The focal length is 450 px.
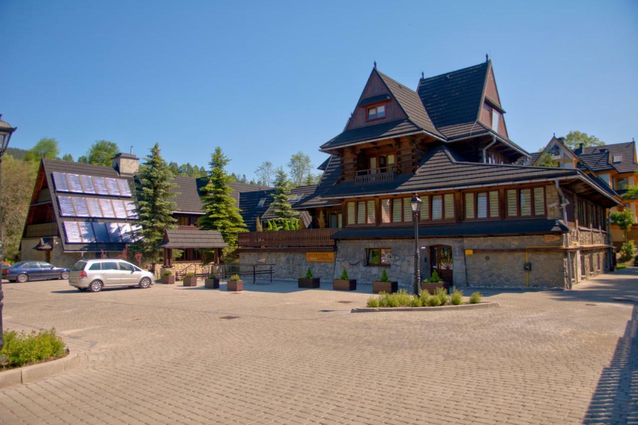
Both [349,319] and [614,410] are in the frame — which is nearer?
[614,410]

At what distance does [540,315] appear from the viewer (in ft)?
46.5

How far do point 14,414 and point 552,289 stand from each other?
21.4 m

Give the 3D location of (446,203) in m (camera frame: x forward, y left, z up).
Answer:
(25.11, -7.08, 0.48)

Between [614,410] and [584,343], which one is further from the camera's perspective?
[584,343]

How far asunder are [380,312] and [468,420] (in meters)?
9.96

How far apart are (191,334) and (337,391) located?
6.35 m

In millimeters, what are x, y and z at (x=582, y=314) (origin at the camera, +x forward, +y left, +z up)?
(14344, -8331, -3208)

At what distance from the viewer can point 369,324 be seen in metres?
13.3

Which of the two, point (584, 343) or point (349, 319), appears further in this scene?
point (349, 319)

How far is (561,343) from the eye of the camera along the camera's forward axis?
10117mm

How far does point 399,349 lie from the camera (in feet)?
32.4

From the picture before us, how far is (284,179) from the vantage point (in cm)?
4178

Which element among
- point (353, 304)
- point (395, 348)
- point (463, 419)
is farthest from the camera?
point (353, 304)

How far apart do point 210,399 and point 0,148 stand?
6385mm

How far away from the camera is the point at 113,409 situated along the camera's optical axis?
6.61 metres

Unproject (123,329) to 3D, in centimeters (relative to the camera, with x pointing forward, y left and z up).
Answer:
(1327, 571, -342)

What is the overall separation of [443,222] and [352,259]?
21.2 ft

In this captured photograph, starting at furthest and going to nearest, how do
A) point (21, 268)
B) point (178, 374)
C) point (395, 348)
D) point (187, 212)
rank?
point (187, 212) > point (21, 268) > point (395, 348) > point (178, 374)

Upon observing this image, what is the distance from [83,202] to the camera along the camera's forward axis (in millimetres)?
41844

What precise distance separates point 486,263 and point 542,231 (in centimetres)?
333

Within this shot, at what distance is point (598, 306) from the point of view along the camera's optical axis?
16.0m

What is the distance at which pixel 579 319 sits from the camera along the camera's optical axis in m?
13.3
